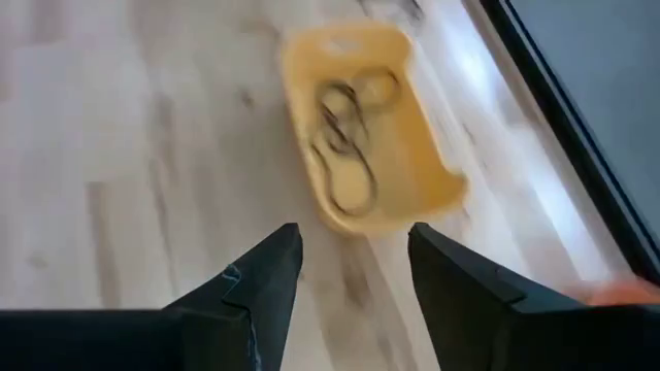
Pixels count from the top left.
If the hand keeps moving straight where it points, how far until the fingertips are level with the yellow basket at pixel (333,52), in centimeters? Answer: about 18.8 centimeters
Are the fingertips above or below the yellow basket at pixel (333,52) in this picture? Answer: below
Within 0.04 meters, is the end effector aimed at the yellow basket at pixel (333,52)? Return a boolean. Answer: false
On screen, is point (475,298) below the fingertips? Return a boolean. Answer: true
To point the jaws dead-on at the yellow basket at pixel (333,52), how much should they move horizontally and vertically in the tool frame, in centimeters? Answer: left by 0.7 centimeters, up by 5.9 centimeters
